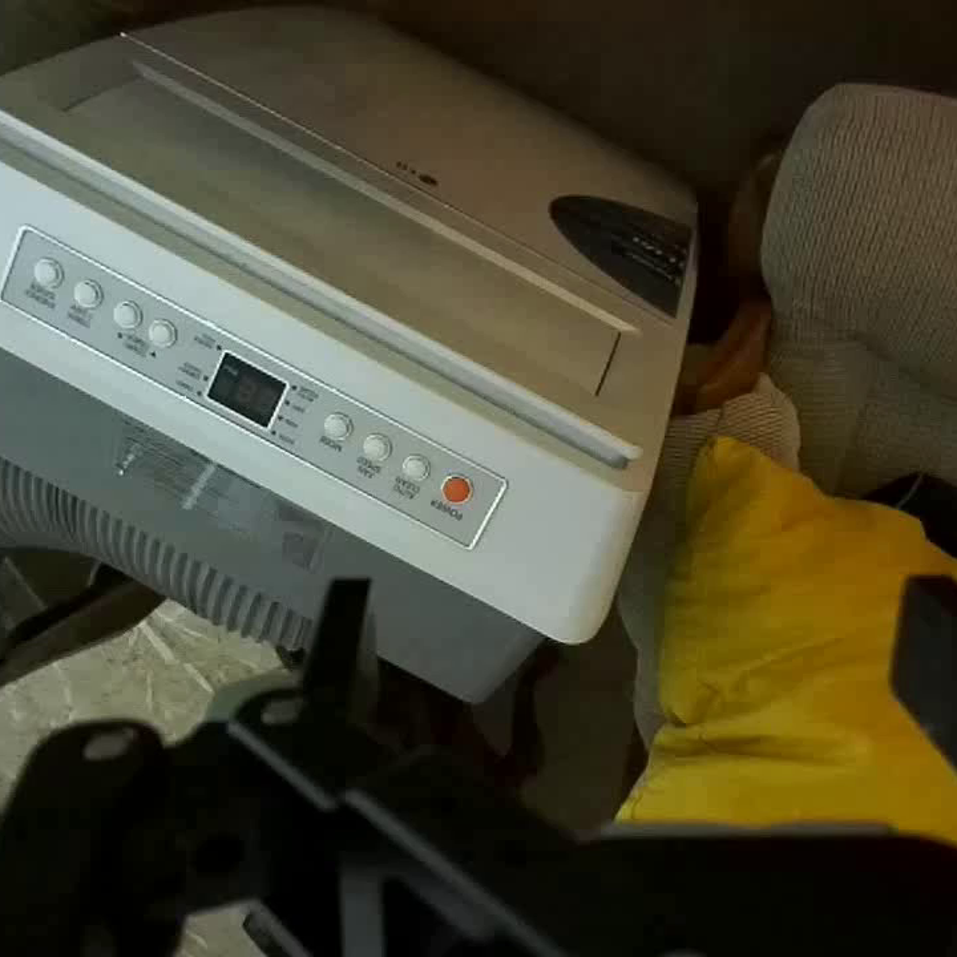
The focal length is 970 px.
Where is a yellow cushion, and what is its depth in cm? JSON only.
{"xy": [798, 638], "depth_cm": 64.7}
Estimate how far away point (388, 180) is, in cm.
66.8
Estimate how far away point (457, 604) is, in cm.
62.2
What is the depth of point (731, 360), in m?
0.76
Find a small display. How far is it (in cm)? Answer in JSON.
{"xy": [246, 388], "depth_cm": 56.5}
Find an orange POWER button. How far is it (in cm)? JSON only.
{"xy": [456, 489], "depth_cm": 56.5}
